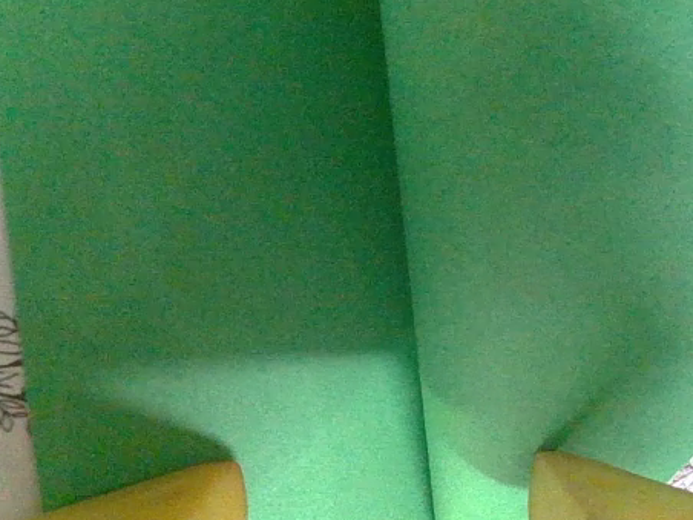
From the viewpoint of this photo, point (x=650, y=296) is 90 mm away.
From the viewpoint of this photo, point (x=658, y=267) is 89 mm away.
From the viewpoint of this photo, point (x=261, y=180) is 79 mm away.
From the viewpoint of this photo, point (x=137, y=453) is 82 mm away.
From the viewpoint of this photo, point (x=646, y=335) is 92 mm away.
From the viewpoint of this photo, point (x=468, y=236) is 90 mm away.
